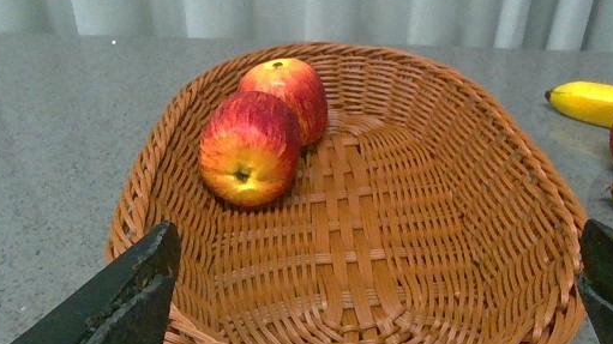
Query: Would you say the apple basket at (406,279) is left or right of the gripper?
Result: right
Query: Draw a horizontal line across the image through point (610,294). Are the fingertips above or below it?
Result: above
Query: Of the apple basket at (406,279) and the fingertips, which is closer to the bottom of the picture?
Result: the apple basket at (406,279)
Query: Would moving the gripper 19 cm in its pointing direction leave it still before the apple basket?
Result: no
